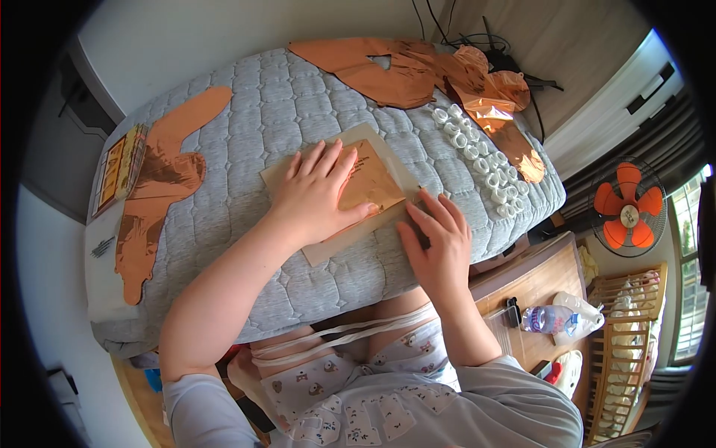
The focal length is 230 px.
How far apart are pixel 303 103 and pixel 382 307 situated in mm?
516

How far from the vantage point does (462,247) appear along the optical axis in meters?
0.278

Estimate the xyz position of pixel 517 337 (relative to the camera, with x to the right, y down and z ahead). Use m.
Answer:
(0.538, 0.372, 0.621)

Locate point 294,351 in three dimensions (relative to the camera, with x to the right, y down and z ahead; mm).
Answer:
(-160, 261, 438)

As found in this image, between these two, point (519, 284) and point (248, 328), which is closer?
point (248, 328)

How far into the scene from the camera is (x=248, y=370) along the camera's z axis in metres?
0.469

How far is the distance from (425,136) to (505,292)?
2.014 ft

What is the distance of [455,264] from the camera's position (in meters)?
0.271

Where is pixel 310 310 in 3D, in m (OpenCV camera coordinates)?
(-0.076, 0.106, 0.294)

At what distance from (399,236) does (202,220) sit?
0.293m

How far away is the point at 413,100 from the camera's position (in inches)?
14.91

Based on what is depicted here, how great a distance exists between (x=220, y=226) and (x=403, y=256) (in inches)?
10.47

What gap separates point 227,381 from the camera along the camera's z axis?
461 mm

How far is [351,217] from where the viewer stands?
28.9 centimetres

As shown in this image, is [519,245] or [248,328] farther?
[519,245]

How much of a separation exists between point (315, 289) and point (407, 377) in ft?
1.033

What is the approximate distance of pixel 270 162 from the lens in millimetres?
318

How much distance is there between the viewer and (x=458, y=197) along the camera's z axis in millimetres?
343

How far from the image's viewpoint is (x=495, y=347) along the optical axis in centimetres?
32.5

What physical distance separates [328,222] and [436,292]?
0.164m

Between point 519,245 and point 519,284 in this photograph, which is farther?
point 519,245

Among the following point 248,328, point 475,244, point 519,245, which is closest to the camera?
point 248,328

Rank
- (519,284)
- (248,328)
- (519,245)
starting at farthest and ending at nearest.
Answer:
(519,245) → (519,284) → (248,328)
